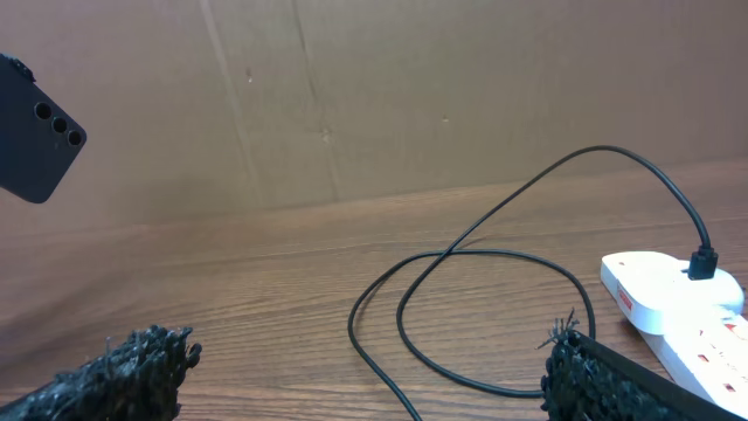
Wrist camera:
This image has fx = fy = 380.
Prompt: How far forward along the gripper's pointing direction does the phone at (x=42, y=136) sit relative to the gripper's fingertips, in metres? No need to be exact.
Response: roughly 0.22 m

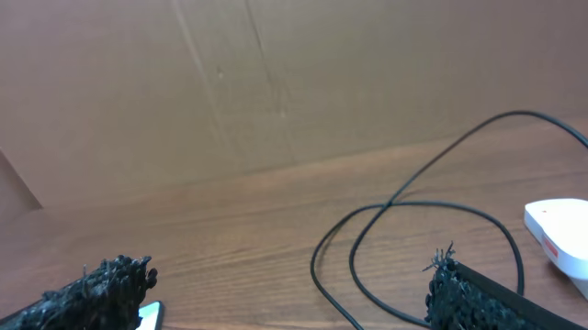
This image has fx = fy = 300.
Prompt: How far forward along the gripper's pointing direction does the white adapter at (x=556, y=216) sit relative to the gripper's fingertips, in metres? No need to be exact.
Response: roughly 0.18 m

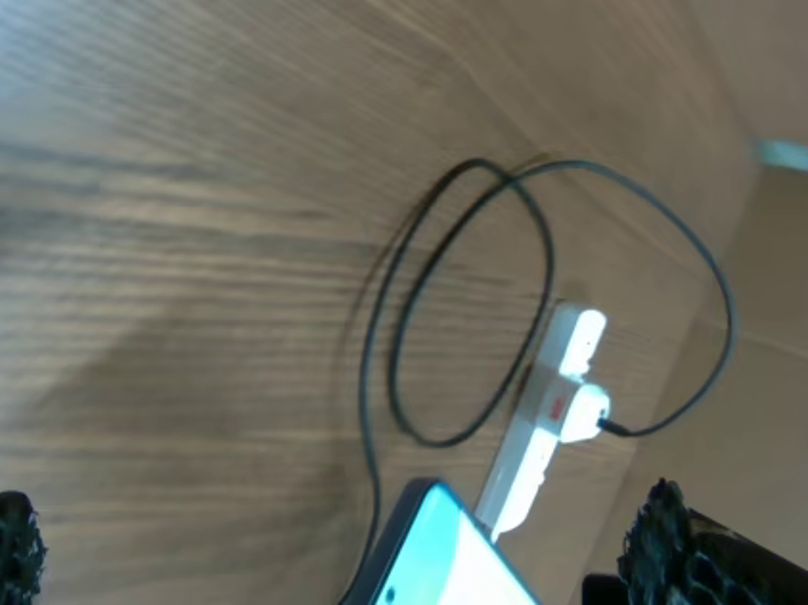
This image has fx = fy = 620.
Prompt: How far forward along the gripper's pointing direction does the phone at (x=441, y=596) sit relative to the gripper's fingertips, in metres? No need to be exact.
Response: roughly 0.05 m

